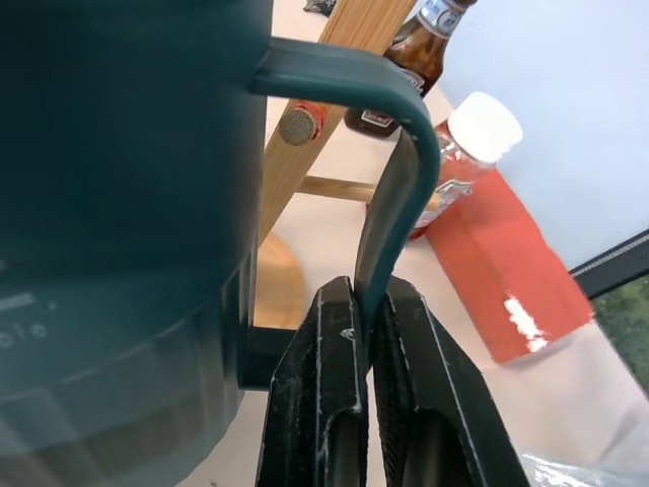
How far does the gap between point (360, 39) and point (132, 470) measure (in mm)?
137

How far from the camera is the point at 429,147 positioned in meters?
0.06

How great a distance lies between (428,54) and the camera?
13.34 inches

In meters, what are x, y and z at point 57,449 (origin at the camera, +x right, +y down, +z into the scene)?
(-0.053, 0.042, 0.080)

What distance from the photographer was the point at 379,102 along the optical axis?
0.06 meters

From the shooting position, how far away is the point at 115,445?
8.5 centimetres

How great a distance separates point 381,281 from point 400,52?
32.1cm

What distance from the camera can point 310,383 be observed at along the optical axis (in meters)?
0.06

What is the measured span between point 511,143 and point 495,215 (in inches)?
4.18

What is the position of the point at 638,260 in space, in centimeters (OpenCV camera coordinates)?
(35.2, 1.9, 43.4)

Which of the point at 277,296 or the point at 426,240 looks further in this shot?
the point at 426,240

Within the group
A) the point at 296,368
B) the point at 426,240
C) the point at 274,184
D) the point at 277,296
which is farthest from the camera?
the point at 426,240

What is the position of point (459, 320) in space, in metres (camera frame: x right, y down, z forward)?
(0.123, 0.067, 0.346)

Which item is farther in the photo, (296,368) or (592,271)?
(592,271)

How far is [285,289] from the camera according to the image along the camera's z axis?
285 mm

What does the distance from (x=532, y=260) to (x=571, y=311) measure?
0.05m

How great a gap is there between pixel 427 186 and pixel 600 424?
400mm

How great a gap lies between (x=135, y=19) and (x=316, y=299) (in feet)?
0.18

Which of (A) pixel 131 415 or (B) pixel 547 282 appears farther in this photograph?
(B) pixel 547 282

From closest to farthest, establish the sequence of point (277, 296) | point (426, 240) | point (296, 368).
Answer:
point (296, 368)
point (277, 296)
point (426, 240)

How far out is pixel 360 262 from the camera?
8.0 cm

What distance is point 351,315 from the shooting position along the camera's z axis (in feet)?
0.24

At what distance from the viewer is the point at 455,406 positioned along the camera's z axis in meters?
0.06
